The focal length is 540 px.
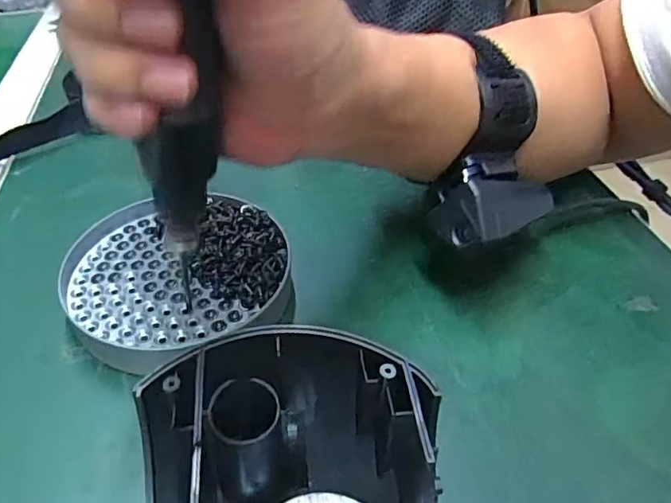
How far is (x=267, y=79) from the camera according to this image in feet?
0.544

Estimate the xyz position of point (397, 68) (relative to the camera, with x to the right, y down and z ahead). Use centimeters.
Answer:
(2.3, -7.0, 20.6)

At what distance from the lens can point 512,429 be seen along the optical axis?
0.743 ft

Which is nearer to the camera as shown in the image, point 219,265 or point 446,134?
point 446,134

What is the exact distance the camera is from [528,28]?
311 millimetres

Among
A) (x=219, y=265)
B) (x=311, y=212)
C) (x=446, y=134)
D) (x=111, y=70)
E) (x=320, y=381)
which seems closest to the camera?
(x=111, y=70)

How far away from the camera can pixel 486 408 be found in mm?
234

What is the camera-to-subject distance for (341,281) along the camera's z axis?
284 mm

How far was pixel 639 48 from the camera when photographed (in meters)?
0.273

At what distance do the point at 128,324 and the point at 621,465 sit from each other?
21.7cm

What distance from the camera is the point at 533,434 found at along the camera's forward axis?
0.225 m

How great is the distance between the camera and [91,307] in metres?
0.255

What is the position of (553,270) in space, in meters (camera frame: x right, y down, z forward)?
(0.117, 0.010, 0.296)

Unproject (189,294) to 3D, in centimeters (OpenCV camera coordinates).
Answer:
(-7.3, 2.2, 26.3)

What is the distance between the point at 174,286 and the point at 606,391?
0.206 m

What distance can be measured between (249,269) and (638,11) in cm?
22.9

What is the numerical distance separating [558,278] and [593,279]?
18 mm

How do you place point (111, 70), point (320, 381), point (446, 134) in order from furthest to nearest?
point (446, 134)
point (320, 381)
point (111, 70)

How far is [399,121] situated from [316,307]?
104mm

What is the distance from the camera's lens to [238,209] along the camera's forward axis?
29.8 cm

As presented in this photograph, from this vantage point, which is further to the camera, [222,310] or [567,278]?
[567,278]

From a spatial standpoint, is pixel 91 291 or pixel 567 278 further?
pixel 567 278

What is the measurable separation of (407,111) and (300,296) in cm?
10.9
